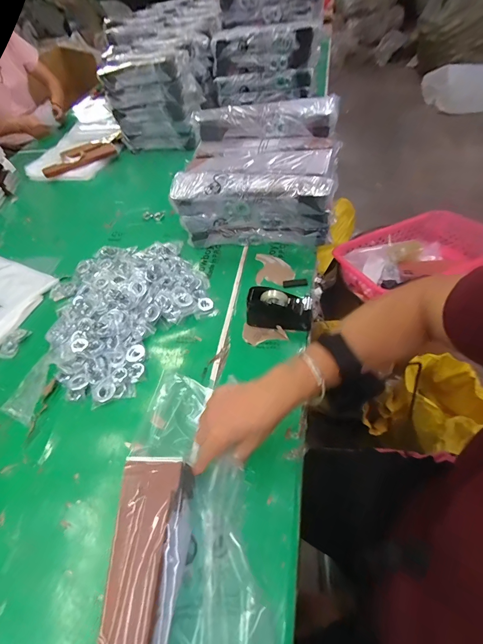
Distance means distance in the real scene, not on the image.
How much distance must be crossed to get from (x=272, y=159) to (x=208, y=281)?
0.279 meters

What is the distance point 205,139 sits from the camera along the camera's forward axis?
0.714m

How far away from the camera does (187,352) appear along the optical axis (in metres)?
0.568

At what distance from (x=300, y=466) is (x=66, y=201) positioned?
938 mm

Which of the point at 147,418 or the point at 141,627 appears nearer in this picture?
the point at 141,627

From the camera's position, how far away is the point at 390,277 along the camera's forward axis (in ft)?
2.697

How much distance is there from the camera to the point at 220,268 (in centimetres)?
67.3

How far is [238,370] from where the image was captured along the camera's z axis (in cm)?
52.7

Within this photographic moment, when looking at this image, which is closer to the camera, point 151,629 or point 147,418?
point 151,629

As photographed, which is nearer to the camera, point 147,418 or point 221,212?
point 147,418

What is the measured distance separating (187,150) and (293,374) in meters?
0.884

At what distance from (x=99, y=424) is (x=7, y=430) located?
0.513 feet

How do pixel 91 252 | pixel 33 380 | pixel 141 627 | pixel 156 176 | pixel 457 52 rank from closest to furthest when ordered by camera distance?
1. pixel 141 627
2. pixel 33 380
3. pixel 91 252
4. pixel 156 176
5. pixel 457 52

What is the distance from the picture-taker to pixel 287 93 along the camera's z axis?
3.084 ft

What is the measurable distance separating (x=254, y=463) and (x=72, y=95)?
2056 millimetres

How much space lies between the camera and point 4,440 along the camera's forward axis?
19.97 inches

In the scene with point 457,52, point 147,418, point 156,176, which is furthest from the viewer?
point 457,52

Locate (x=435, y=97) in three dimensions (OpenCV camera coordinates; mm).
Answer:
(1092, -1265, 1756)

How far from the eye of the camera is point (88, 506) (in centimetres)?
43.2

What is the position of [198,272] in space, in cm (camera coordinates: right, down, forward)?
(-9.1, -10.5, 66.1)

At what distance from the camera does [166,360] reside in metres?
0.552

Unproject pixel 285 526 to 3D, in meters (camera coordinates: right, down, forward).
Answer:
(0.055, 0.253, 0.386)

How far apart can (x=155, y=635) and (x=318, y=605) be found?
0.552 metres
